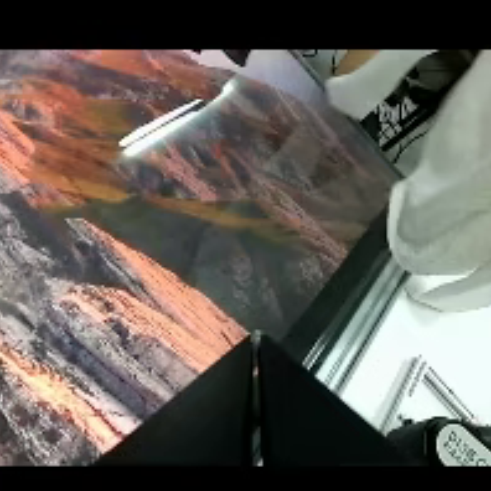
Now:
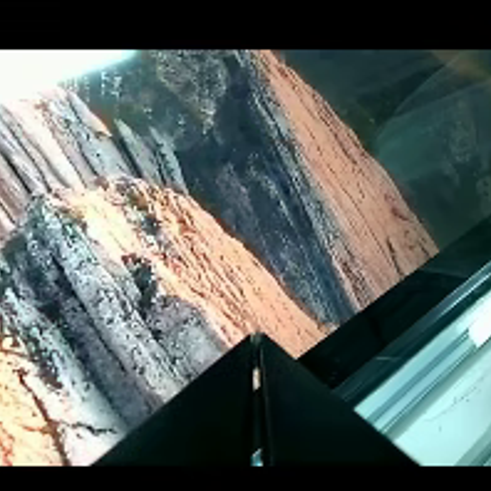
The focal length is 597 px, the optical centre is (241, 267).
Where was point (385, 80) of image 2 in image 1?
[173, 246]
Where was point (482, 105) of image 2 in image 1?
[251, 242]
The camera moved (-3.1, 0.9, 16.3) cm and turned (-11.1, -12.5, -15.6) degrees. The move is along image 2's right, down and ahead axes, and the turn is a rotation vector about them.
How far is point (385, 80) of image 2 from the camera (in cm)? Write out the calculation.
Same point in image 1: (173, 246)
Lens distortion: small
With the camera's turn undone = (173, 246) rotated by (11.1, 12.5, 15.6) degrees = (327, 129)
Parallax in x = 327 - 385 = -58 px
Pixels from centre = 327 - 241 = 86 px
Depth = (focal length * move right - pixels from centre * move ahead) / parallax = (597 * (-3.1) - 86 * 16.3) / (-58) = (-1850.7 - 1401.8) / (-58) = -3252.5 / (-58) = 56.1 cm
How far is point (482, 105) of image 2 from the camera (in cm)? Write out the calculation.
Same point in image 1: (251, 242)
Lens distortion: small
With the camera's turn undone = (251, 242) rotated by (11.1, 12.5, 15.6) degrees = (408, 144)
Parallax in x = 408 - 482 = -74 px
Pixels from centre = 408 - 241 = 167 px
Depth = (focal length * move right - pixels from centre * move ahead) / parallax = (597 * (-3.1) - 167 * 16.3) / (-74) = (-1850.7 - 2722.1) / (-74) = -4572.8 / (-74) = 61.8 cm
